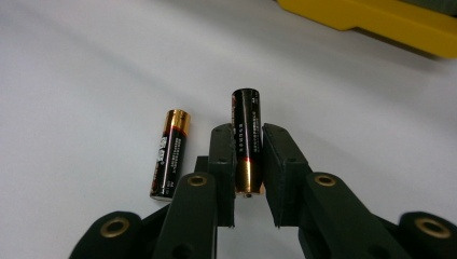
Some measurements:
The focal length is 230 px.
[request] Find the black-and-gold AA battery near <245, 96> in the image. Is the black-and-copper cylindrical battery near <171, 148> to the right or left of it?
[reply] left
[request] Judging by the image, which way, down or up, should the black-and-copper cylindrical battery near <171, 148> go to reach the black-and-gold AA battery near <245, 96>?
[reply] up
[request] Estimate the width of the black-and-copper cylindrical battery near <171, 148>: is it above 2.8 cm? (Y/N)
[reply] N
